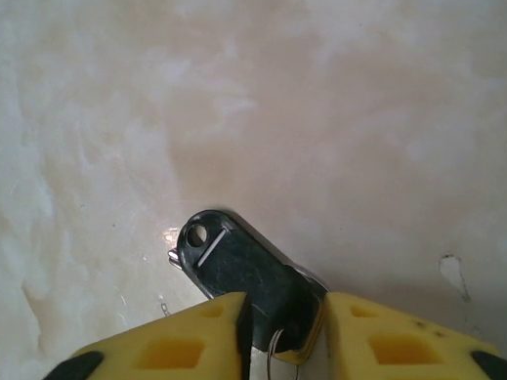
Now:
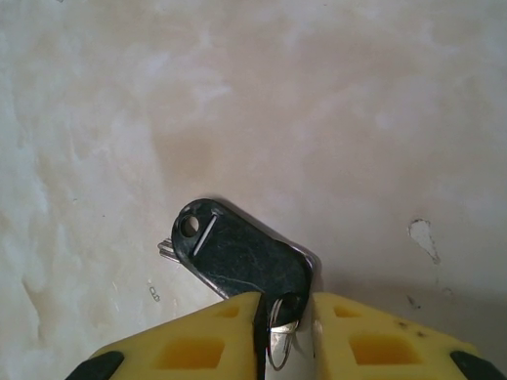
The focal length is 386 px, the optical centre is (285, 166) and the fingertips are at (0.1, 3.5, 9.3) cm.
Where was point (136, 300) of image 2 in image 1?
[145, 315]
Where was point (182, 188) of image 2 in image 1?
[199, 201]
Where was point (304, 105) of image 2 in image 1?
[333, 128]
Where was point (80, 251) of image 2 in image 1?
[87, 260]
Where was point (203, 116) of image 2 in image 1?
[225, 130]
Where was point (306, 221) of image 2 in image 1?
[332, 248]
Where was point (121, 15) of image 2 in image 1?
[139, 15]
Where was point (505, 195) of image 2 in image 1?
out of view
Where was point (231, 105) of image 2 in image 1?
[255, 120]
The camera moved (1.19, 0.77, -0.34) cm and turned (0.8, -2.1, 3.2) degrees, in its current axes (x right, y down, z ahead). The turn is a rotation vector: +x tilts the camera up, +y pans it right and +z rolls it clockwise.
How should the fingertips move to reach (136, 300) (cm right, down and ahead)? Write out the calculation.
In image 1: (145, 315)
Lens distortion: small
With the camera's turn undone = (145, 315) rotated by (-0.8, 2.1, -3.2) degrees = (169, 327)
Parallax in x = 169 − 136 = 33 px
Pixels from centre = 169 − 285 = -116 px
Depth = (focal length × move right − pixels from centre × move ahead) ÷ parallax = (386 × 1.19 − (-116) × (-0.34)) ÷ 33 = (459.34 − 39.44) ÷ 33 = 419.9 ÷ 33 = 12.7 cm
Right of the camera = (x − centre x) × depth ÷ focal length = (136 − 285) × 12.7 ÷ 386 = -4.9 cm
Down from the camera = (y − centre y) × depth ÷ focal length = (300 − 166) × 12.7 ÷ 386 = 4.4 cm
Offset = (right, down, depth) − fingertips = (-4.9, 4.4, 12.7) − (0.1, 3.5, 9.3) = (-5.0, 0.9, 3.4) cm
Between the fingers? no
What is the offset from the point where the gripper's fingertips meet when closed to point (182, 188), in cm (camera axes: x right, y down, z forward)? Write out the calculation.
In image 1: (199, 201)
Lens distortion: small
With the camera's turn undone = (199, 201) rotated by (-0.8, 2.1, -3.2) degrees = (216, 210)
Parallax in x = 216 − 182 = 34 px
Pixels from centre = 216 − 285 = -69 px
Depth = (focal length × move right − pixels from centre × move ahead) ÷ parallax = (386 × 1.19 − (-69) × (-0.34)) ÷ 34 = (459.34 − 23.46) ÷ 34 = 435.88 ÷ 34 = 12.8 cm
Right of the camera = (x − centre x) × depth ÷ focal length = (182 − 285) × 12.8 ÷ 386 = -3.4 cm
Down from the camera = (y − centre y) × depth ÷ focal length = (188 − 166) × 12.8 ÷ 386 = 0.7 cm
Offset = (right, down, depth) − fingertips = (-3.4, 0.7, 12.8) − (0.1, 3.5, 9.3) = (-3.5, -2.8, 3.5) cm
Between the fingers? no
